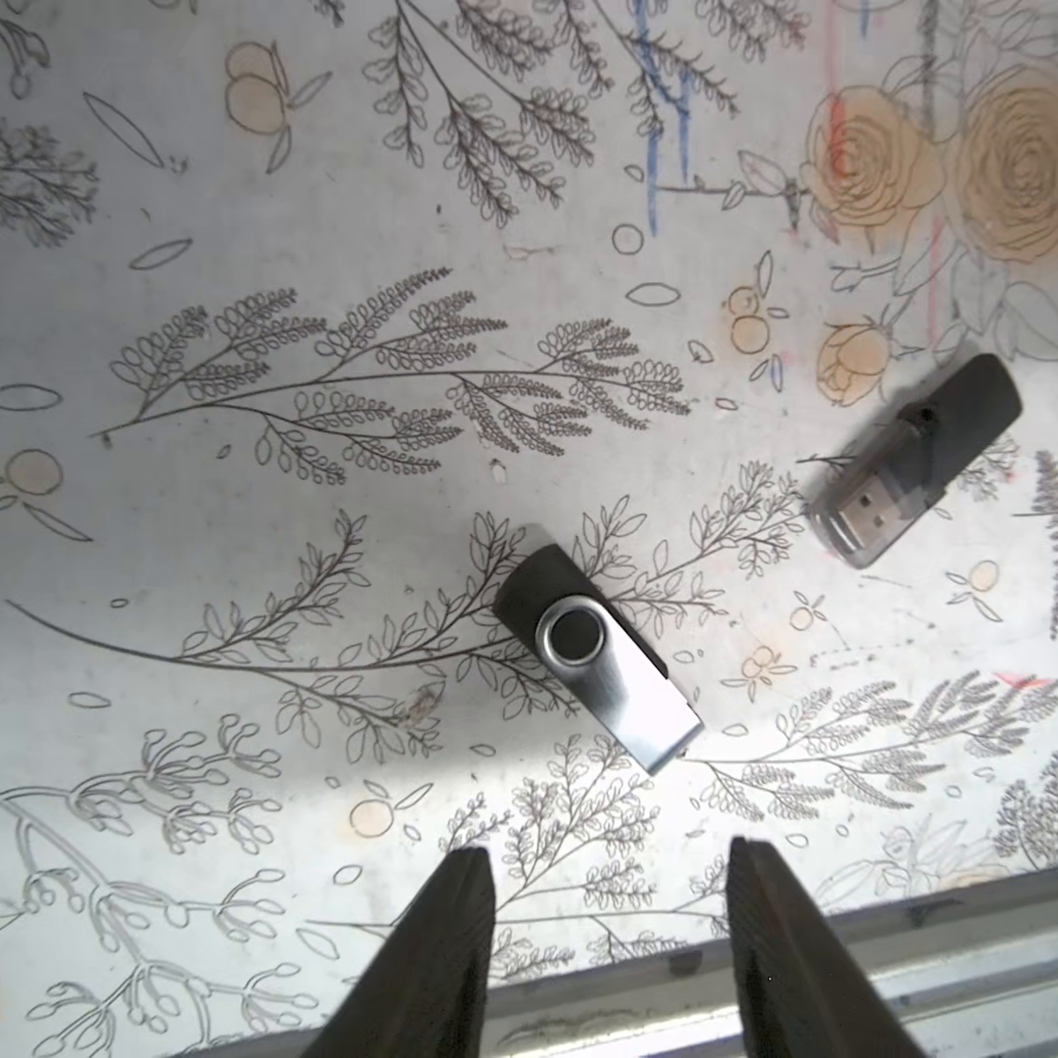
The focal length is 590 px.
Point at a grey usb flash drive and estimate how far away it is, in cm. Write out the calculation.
Position in the image: (917, 458)
Endpoints: (830, 545), (1005, 368)
Size in pixels = √((1005 − 830)² + (545 − 368)²) = 249 px
True size ≈ 5.6 cm
Depth = focal length × true size / size in pixels = 590 × 5.6 / 249 = 13.3 cm
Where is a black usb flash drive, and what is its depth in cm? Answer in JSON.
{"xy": [592, 659], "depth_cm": 12.9}
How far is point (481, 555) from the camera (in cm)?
12.5
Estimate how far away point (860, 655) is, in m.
0.151
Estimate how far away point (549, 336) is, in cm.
12.0
